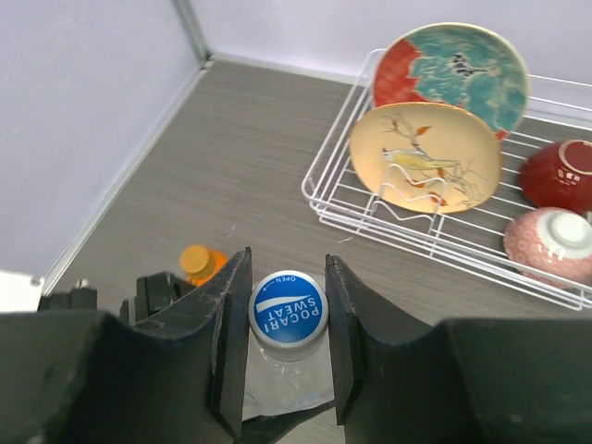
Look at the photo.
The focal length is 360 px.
From the look of it, the tan bird plate at [425, 158] is 491 millimetres from the camera.
The z-distance from the camera to the point at [319, 178] is 625 millimetres.
The range from the camera to the point at [236, 42] is 796 millimetres.
From the viewpoint, the point at [262, 62] is farther than the squat orange bottle at [197, 262] by approximately 342 millimetres.
